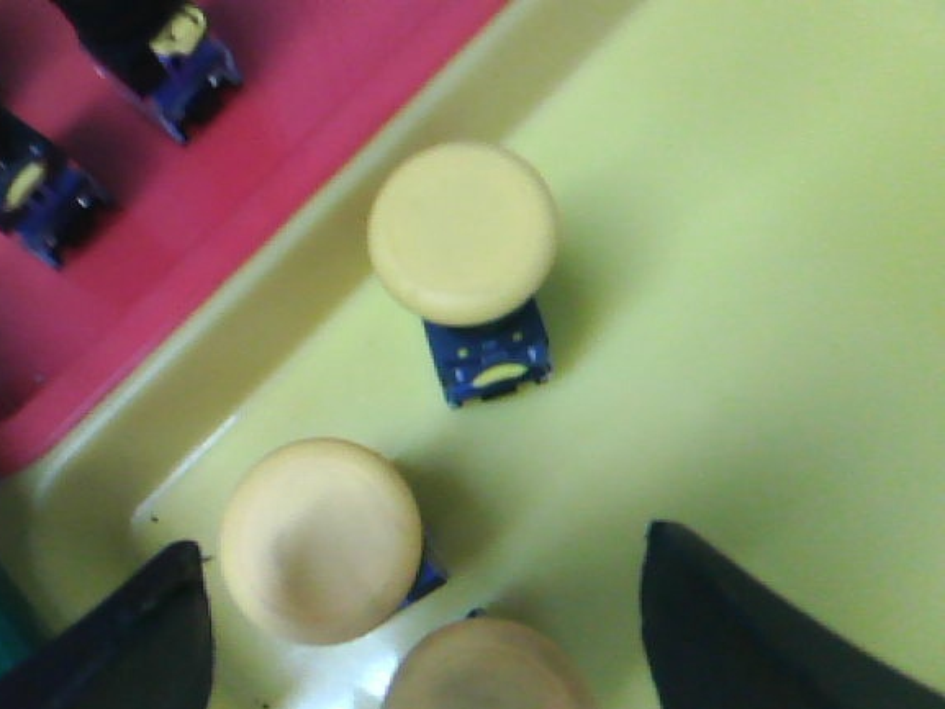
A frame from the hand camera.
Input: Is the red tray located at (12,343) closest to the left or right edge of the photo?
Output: left
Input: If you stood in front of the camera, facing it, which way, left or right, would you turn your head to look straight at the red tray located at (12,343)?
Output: right
